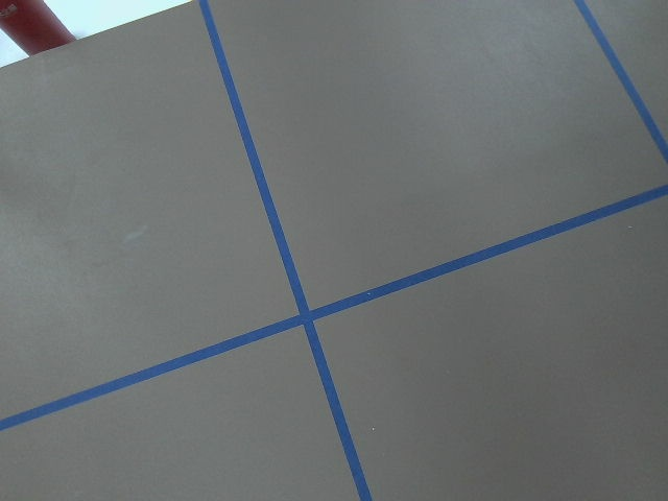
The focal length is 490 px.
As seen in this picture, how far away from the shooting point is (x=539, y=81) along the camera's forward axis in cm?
51.9

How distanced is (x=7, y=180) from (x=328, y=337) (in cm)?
39.1

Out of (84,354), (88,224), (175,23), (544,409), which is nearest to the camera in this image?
(544,409)

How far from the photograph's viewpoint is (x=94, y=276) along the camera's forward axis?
1.635 ft

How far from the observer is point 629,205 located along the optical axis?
48.2cm

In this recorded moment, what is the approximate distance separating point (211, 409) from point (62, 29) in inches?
22.02

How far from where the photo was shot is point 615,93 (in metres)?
0.511

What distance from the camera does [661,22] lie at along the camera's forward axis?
52.7cm

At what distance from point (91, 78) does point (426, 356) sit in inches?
18.85

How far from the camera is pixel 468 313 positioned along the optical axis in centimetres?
46.7

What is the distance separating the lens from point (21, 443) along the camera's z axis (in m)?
0.464

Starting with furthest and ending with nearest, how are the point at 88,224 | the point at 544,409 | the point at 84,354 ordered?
1. the point at 88,224
2. the point at 84,354
3. the point at 544,409

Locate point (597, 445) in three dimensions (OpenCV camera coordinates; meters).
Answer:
(0.236, 0.172, 0.434)

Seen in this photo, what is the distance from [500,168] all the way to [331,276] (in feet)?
0.675

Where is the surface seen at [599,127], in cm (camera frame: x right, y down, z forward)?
(27.5, -13.0, 50.3)

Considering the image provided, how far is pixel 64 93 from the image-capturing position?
55.0 centimetres

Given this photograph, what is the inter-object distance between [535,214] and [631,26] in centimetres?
24.7

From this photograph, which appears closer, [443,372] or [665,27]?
[443,372]

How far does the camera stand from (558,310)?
0.463 m

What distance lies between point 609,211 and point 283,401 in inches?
14.55

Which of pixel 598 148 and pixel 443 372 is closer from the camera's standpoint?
pixel 443 372

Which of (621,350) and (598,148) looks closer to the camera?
(621,350)

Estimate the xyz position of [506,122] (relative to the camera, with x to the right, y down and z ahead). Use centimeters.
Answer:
(18.1, -13.7, 51.0)
